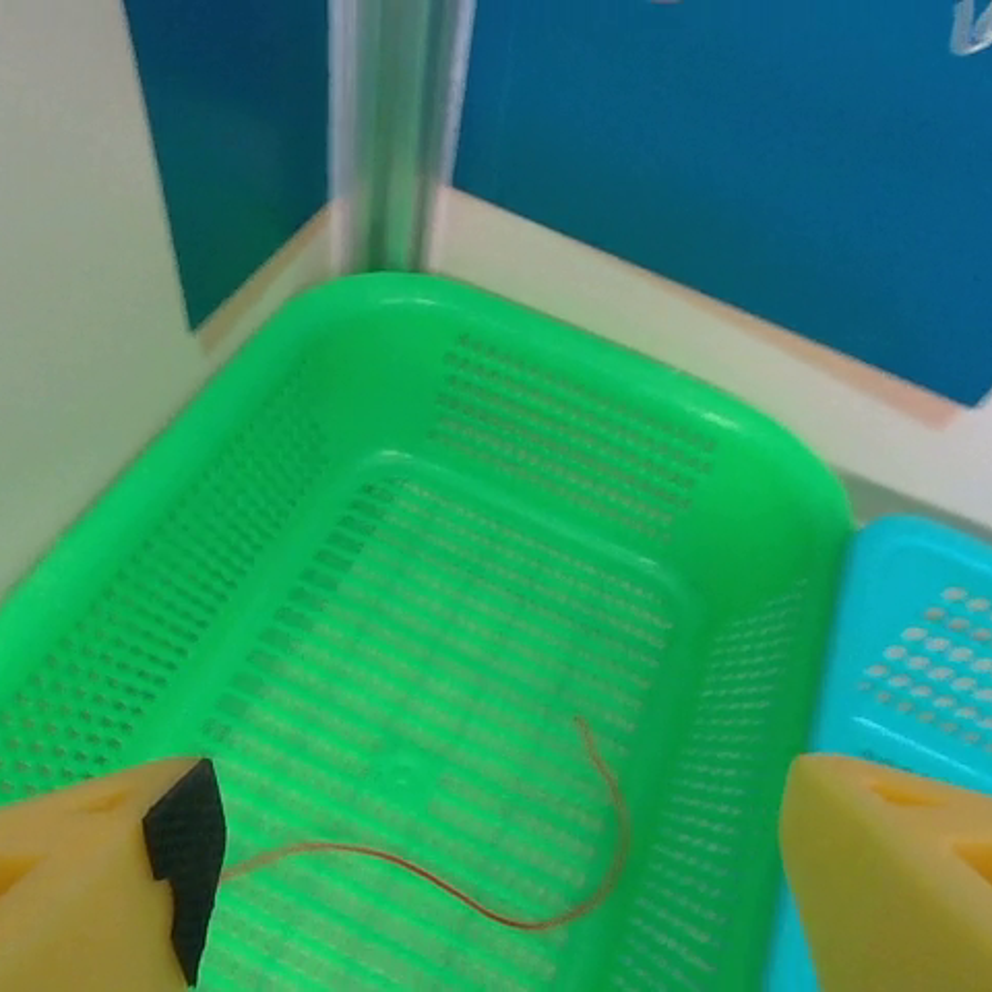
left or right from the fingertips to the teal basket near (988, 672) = right
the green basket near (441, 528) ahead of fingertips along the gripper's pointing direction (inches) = 11.4
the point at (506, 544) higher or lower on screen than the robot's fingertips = higher
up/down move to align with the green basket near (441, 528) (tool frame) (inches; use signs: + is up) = -4.7
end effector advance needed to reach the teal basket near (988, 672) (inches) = 8.3
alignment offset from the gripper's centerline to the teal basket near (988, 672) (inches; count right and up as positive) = 8.4, -5.8
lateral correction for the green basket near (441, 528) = left
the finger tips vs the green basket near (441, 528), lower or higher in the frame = lower
